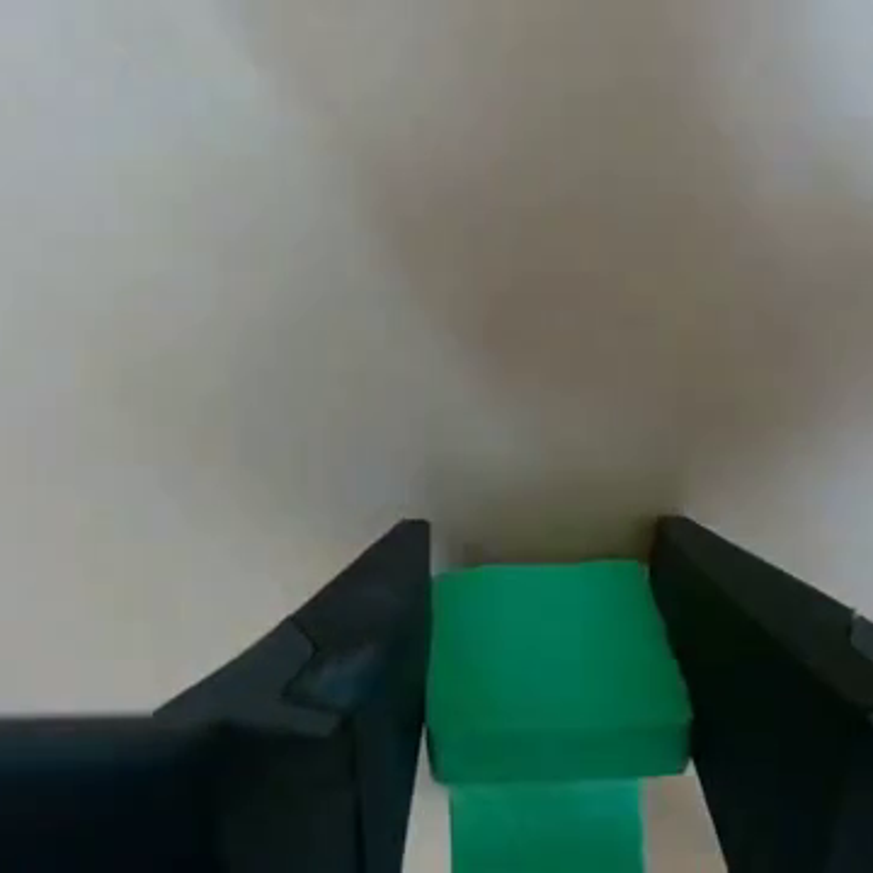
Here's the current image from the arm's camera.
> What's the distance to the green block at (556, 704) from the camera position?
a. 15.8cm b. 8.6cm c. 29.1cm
b
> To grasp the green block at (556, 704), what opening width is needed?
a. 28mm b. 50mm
a
